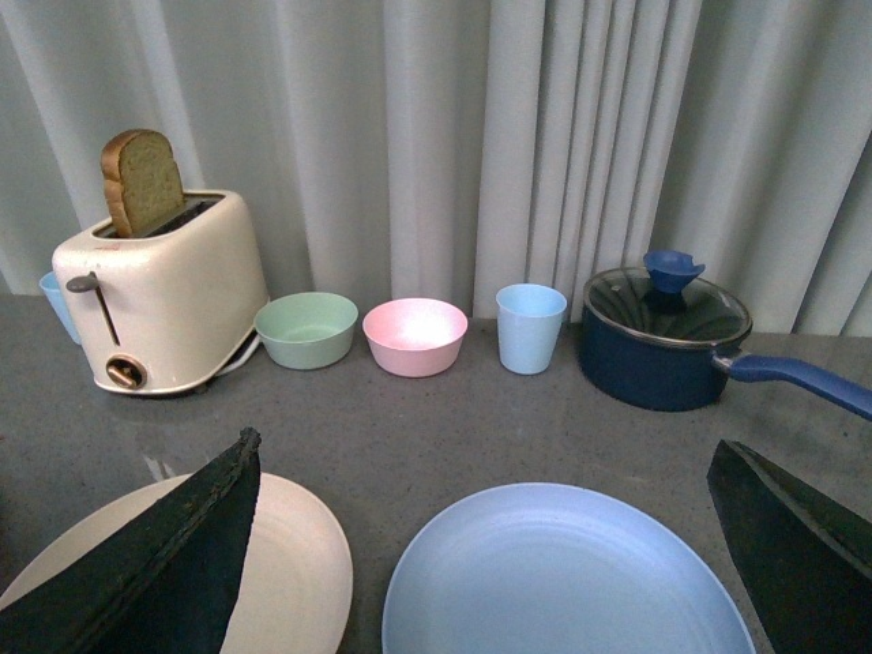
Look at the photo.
What's the horizontal offset of the light blue plate at pixel <532, 568> from the tool tip in this view? Right by 0.059 meters.
In the wrist view, how should the gripper be shifted to sit in line with the cream plate at pixel <294, 592>? Left by 0.103 meters; down by 0.262 meters.
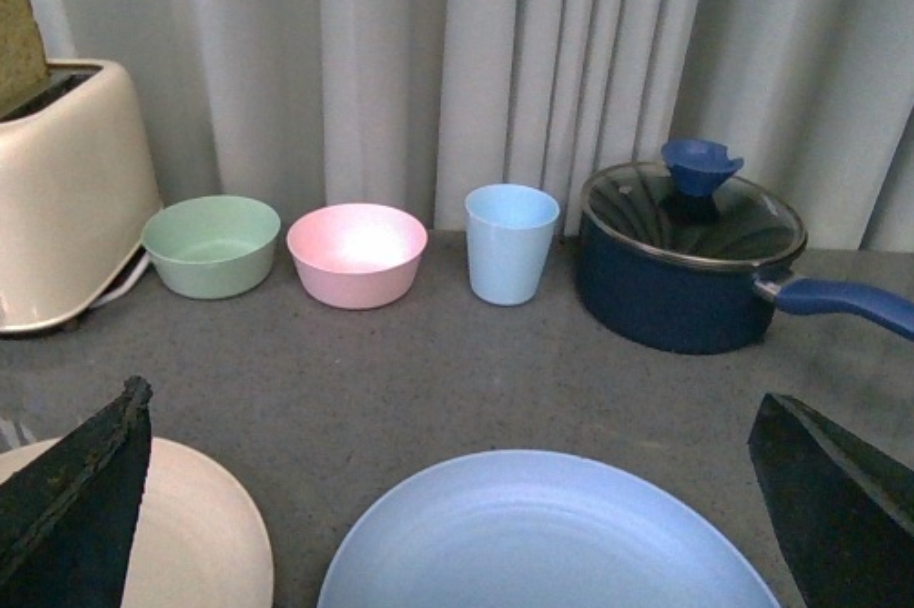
What's the horizontal offset of the light blue plate at pixel <538, 565> from the tool tip in this view? Right by 0.072 meters.
In the wrist view, how should the gripper be shifted to sit in line with the cream plate at pixel <197, 597>? Left by 0.103 meters; down by 0.262 meters.
